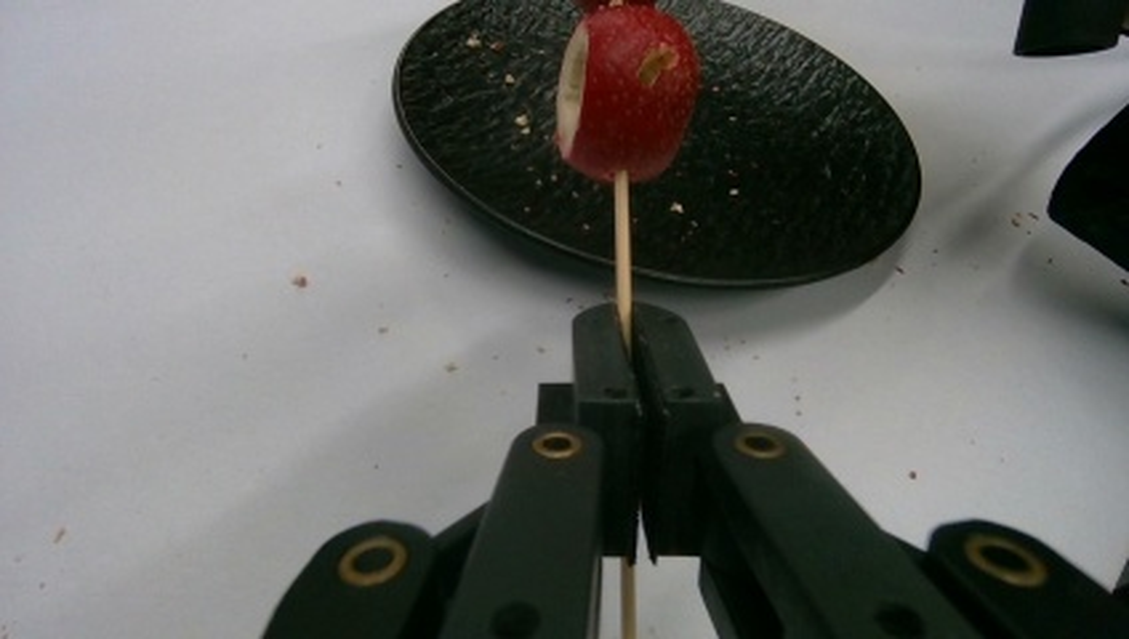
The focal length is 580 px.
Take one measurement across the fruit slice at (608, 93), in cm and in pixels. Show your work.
True span ≈ 2.5 cm
Edges: (557, 93), (696, 93)
Apparent span = 696 - 557 = 139 px
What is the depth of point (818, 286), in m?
0.206
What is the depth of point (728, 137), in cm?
24.3
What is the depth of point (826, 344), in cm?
18.9
